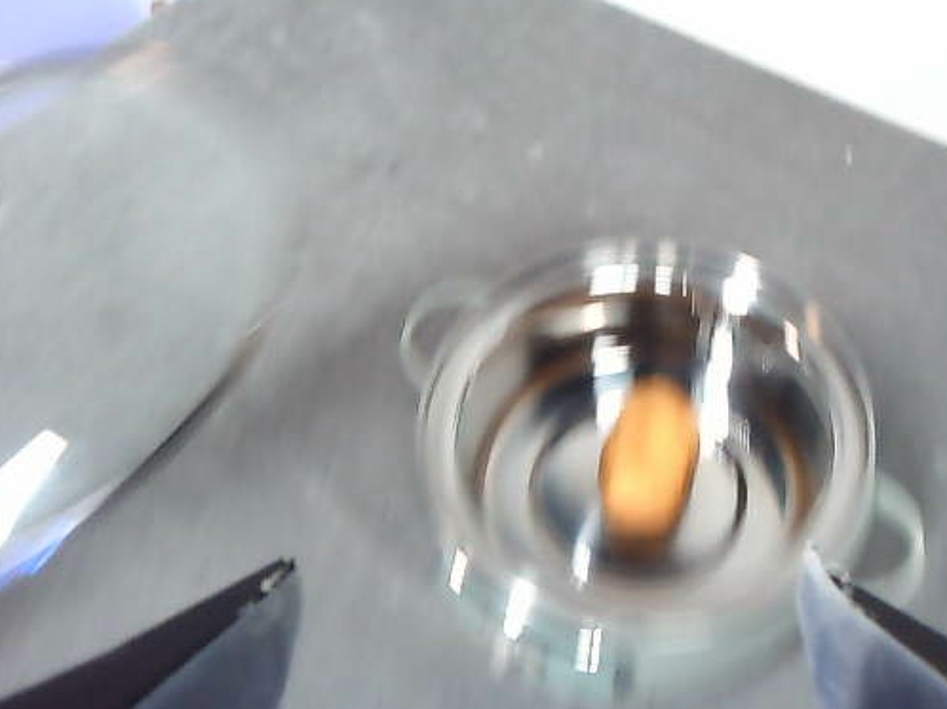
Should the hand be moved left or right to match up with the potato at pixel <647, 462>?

I'm going with right.

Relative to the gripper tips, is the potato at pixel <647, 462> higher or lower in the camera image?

The potato at pixel <647, 462> is higher in the camera image.

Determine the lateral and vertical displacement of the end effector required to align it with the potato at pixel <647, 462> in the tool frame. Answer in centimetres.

It's 4.7 cm right and 12.7 cm down in the gripper's frame.

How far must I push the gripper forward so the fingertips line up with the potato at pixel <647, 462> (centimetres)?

Still 32.3 cm.

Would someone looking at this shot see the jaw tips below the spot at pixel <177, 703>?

No.

